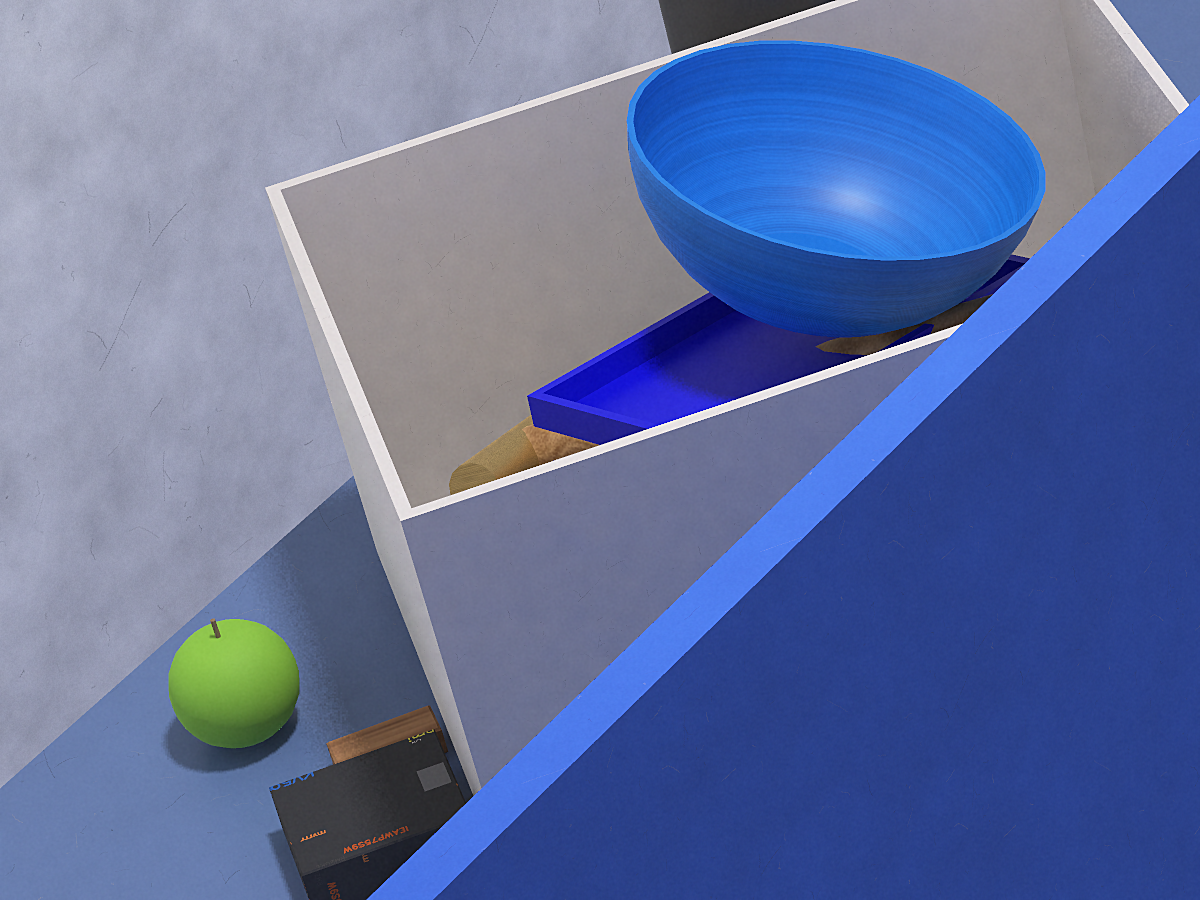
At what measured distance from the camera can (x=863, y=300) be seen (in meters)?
2.117

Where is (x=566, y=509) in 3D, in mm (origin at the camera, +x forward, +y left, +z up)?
(2057, 14, -25)

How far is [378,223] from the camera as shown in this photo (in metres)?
2.304

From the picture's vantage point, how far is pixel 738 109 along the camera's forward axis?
7.385 feet

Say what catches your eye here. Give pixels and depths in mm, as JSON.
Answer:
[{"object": "bowl", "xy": [829, 183], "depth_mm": 2261}]

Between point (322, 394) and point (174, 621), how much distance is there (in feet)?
0.568

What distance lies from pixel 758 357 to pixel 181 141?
711 millimetres

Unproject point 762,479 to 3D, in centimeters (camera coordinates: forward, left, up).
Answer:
(207.5, -7.0, -1.3)

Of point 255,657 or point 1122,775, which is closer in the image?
point 1122,775

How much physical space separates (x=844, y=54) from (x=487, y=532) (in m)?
0.339

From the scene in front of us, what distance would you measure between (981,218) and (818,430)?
199 millimetres

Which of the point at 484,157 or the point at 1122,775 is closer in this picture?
the point at 1122,775

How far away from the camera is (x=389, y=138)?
9.760ft

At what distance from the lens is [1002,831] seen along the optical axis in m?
1.725

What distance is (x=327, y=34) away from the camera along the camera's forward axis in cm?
291.0

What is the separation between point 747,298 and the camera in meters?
2.136

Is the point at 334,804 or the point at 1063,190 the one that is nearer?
the point at 334,804

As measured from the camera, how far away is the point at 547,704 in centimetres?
210.9
